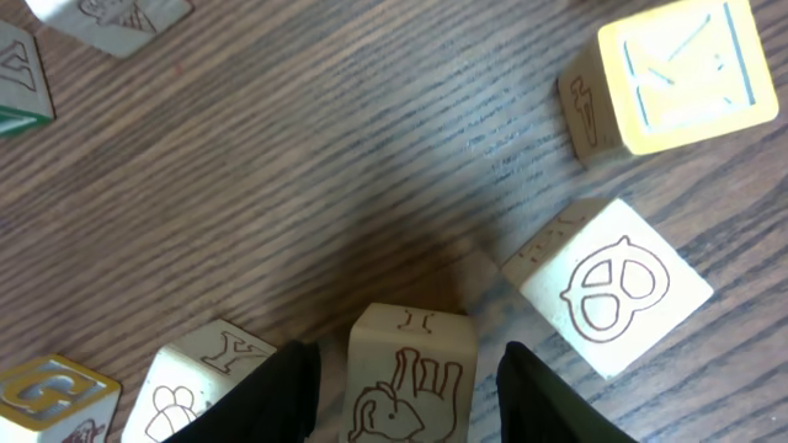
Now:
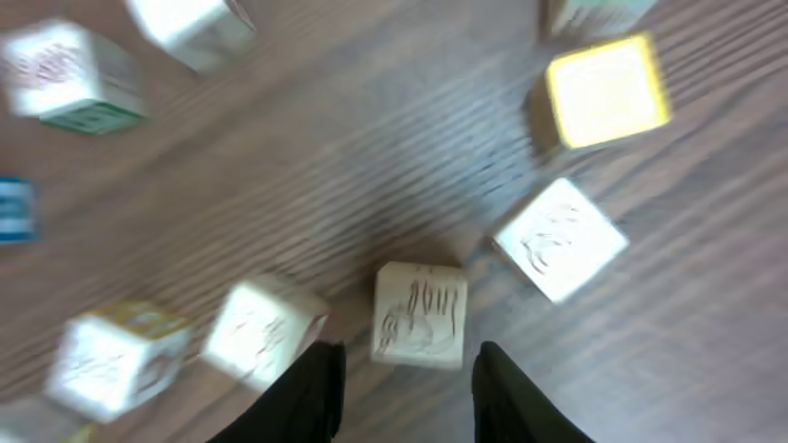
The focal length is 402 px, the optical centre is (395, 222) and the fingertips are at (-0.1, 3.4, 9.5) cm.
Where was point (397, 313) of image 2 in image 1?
[375, 395]
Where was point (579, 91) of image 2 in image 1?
[648, 67]
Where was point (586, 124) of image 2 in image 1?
[657, 118]
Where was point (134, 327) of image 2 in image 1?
[30, 405]
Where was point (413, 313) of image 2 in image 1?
[397, 394]
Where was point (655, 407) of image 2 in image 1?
out of view
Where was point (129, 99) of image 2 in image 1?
[31, 96]
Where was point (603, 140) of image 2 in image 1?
[685, 143]
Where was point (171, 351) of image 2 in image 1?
[96, 421]
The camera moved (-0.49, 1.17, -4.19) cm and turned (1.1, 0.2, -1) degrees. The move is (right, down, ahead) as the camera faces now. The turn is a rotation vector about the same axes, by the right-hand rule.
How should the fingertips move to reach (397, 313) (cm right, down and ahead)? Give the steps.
Same point in image 1: (375, 395)
Lens distortion: small
With the camera's turn undone = (375, 395) rotated by (-1.1, -0.2, 1) degrees = (370, 404)
Parallax in y = 404 - 313 = 91 px
Pixels from centre = 404 - 222 = 182 px
Depth = (focal length * move down - pixels from centre * move ahead) / parallax = (402 * 1.17 - 182 * (-4.19)) / 91 = (470.34 - (-762.58)) / 91 = 1232.92 / 91 = 13.5 cm
Right of the camera = (x - centre x) * depth / focal length = (397 - 395) * 13.5 / 402 = 0.1 cm
Down from the camera = (y - centre y) * depth / focal length = (313 - 222) * 13.5 / 402 = 3.1 cm
From the fingertips = (right, down, depth) - fingertips = (0.1, 3.1, 13.5) - (-0.1, 3.4, 9.5) = (0.2, -0.3, 4.0) cm
Would closing now pinch that exact spot? no
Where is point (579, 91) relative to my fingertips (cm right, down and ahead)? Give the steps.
Same point in image 1: (648, 67)
Lens distortion: small
With the camera's turn undone = (648, 67) rotated by (-1.1, -0.2, 1) degrees = (647, 80)
Parallax in x = 647 - 579 = 68 px
Pixels from centre = 647 - 395 = 252 px
Depth = (focal length * move right - pixels from centre * move ahead) / parallax = (402 * (-0.49) - 252 * (-4.19)) / 68 = (-196.98 - (-1055.88)) / 68 = 858.9 / 68 = 12.6 cm
Right of the camera = (x - centre x) * depth / focal length = (579 - 395) * 12.6 / 402 = 5.8 cm
Down from the camera = (y - centre y) * depth / focal length = (91 - 222) * 12.6 / 402 = -4.1 cm
From the fingertips = (right, down, depth) - fingertips = (5.8, -4.1, 12.6) - (-0.1, 3.4, 9.5) = (5.9, -7.5, 3.1) cm
Would closing now pinch that exact spot? no
